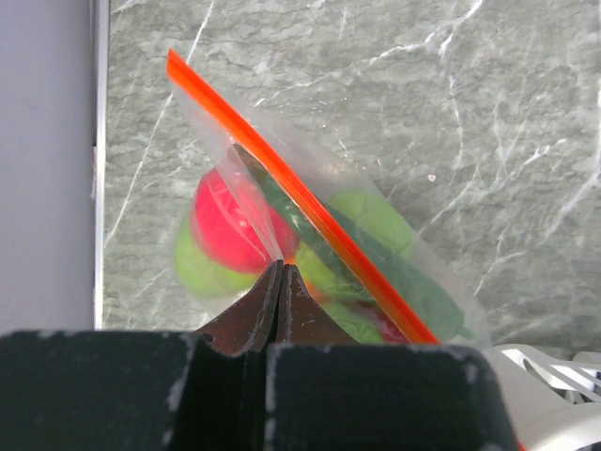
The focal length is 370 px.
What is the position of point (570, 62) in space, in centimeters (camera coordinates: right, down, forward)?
(24.2, -14.8, 32.5)

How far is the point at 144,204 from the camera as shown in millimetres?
374

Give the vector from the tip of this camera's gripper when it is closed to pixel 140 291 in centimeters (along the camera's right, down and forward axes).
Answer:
(-16.1, 4.9, 23.5)

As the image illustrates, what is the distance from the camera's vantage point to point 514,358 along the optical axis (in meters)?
0.323

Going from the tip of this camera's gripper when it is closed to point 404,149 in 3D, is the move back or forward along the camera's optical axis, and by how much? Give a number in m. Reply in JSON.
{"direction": "forward", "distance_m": 0.196}

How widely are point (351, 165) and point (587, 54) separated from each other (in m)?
0.228

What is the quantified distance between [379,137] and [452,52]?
100mm

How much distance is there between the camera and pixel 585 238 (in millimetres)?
339

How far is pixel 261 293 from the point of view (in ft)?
0.353

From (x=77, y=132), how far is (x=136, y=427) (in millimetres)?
429

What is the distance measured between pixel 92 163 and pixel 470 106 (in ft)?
1.259

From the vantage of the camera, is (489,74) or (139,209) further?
(139,209)

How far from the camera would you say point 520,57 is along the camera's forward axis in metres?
0.328

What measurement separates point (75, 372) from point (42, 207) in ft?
1.259

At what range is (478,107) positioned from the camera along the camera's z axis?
0.335 metres

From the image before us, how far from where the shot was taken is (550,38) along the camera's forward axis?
0.324 metres

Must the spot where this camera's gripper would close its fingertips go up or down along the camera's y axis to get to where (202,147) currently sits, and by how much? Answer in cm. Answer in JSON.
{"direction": "up", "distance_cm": 9.7}

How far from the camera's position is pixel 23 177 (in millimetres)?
321

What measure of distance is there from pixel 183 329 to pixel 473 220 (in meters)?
0.310

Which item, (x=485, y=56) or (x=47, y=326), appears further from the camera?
(x=47, y=326)

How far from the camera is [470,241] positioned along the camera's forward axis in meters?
0.348

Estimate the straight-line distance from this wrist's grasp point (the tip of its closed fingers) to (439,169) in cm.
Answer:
24.9

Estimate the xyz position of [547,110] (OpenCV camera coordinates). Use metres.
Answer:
(0.225, -0.107, 0.330)

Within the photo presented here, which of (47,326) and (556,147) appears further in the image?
(47,326)

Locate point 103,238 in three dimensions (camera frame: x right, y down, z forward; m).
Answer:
(-0.205, 0.011, 0.382)
